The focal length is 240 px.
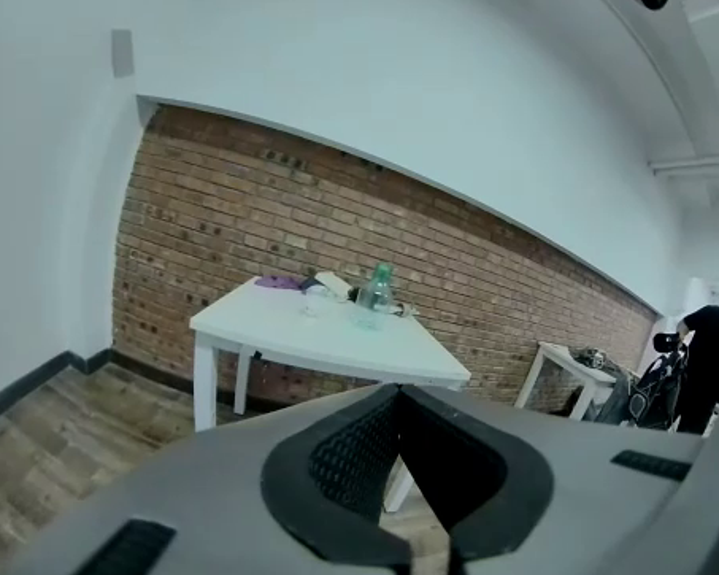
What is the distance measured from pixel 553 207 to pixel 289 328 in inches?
59.97

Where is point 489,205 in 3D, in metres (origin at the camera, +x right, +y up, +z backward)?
(0.647, 0.409, -1.044)

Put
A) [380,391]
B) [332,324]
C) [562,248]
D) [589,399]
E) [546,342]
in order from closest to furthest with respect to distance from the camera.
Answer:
1. [380,391]
2. [332,324]
3. [589,399]
4. [562,248]
5. [546,342]

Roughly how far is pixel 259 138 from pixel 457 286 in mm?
1265

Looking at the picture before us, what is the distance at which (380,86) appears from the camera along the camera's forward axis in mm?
854

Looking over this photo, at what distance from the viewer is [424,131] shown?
3.035 feet

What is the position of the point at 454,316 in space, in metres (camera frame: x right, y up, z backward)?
(0.544, -0.176, -1.304)

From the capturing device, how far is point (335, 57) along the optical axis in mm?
798

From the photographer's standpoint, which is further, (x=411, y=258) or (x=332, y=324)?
(x=411, y=258)

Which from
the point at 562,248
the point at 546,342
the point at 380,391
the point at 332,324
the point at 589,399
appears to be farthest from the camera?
the point at 546,342

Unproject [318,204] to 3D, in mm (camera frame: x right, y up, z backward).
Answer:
(-198, 385, -1077)

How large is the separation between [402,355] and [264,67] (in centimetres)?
127.4

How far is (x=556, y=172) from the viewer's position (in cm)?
105.4

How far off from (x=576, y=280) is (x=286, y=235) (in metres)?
2.044

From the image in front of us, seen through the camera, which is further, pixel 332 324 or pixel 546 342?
pixel 546 342

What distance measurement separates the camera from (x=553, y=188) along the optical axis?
1.071 m

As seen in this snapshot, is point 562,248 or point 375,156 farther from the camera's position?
point 562,248

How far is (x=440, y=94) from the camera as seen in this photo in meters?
0.889

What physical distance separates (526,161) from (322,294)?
1.286m

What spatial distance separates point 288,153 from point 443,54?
0.930m

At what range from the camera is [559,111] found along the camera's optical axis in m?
0.966

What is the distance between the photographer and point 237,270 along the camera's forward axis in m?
1.092

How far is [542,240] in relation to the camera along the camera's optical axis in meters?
1.281
